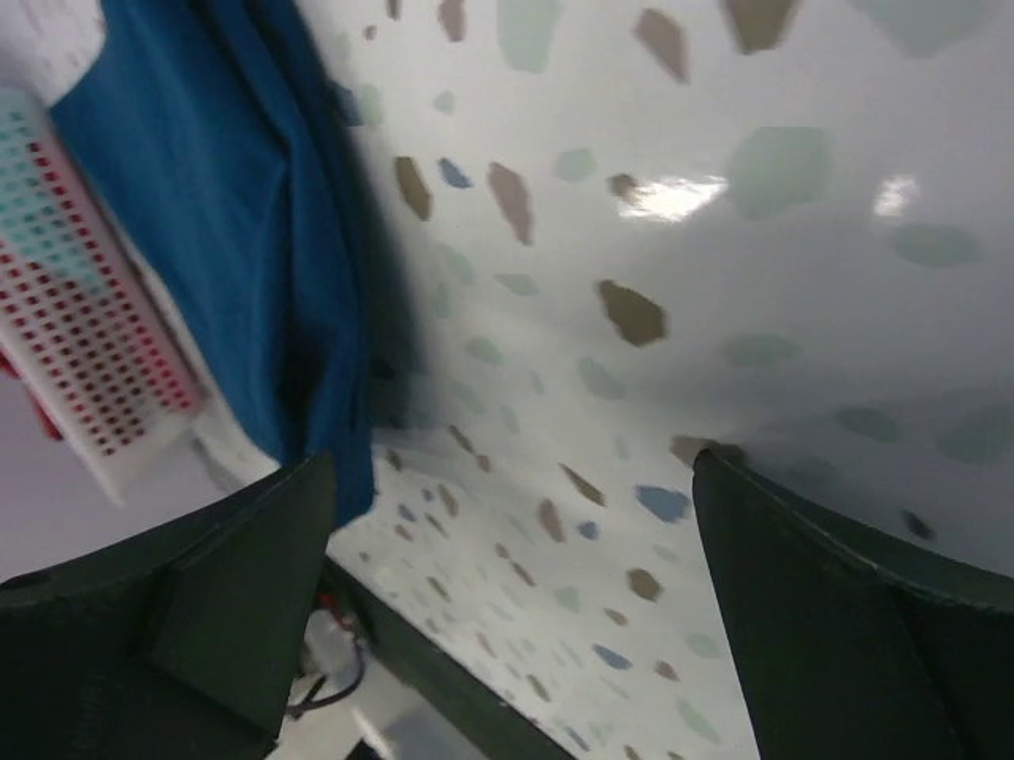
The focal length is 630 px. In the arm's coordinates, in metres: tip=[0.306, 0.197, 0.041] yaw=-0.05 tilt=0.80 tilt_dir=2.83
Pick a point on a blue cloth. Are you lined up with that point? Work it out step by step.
Blue cloth: at (198, 125)
Spot straight below the gripper: (599, 402)
Offset right in the picture: about -0.115 m
Offset up in the picture: about 0.056 m
Picture right, in the arm's axes = (cos(yaw), sin(yaw)) = (cos(-0.05), sin(-0.05)) = (0.999, -0.050)
Picture up, in the arm's axes = (-sin(yaw), cos(yaw)) = (0.050, 0.999)
Move = offset right * picture right + offset up * picture up = -0.115 * (0.999, -0.050) + 0.056 * (0.050, 0.999) = (-0.112, 0.062) m
Goal = tip + move = (0.306, 0.197) + (-0.112, 0.062) = (0.194, 0.259) m
Length of the move = sqrt((-0.112)^2 + 0.062^2) = 0.128 m
Lined up (within 0.02 m)? 0.128 >= 0.02, so no
